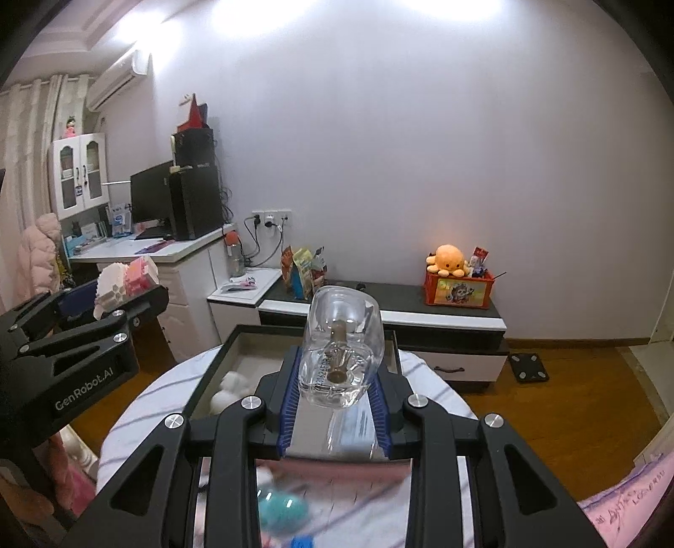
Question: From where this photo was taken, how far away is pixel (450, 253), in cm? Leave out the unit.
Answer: 106.9

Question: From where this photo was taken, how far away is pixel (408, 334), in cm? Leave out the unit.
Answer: 108.1

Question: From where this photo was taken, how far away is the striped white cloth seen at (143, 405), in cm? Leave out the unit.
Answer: 31.2

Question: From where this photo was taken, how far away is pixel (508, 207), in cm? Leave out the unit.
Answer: 106.6

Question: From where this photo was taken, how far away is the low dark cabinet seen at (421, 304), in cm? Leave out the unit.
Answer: 117.9

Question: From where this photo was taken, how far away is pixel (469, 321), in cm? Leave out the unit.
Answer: 103.4

